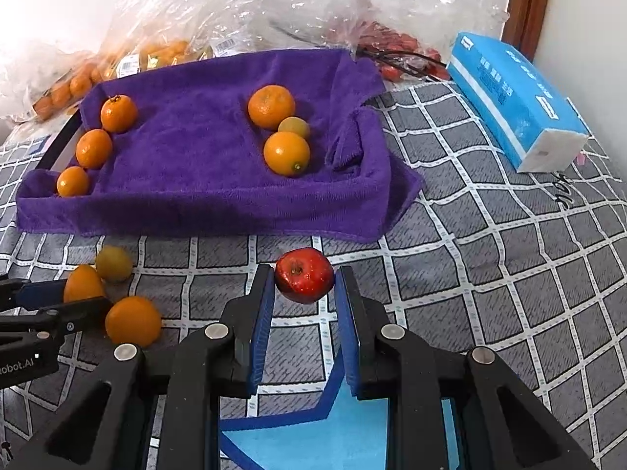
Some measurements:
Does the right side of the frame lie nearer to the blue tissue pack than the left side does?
Yes
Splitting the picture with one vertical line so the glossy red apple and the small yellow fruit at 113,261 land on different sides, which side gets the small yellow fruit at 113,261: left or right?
Left
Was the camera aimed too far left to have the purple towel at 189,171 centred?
No
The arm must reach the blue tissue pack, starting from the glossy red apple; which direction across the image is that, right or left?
Right
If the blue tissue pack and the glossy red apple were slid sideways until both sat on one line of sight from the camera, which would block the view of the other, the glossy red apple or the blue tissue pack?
The glossy red apple
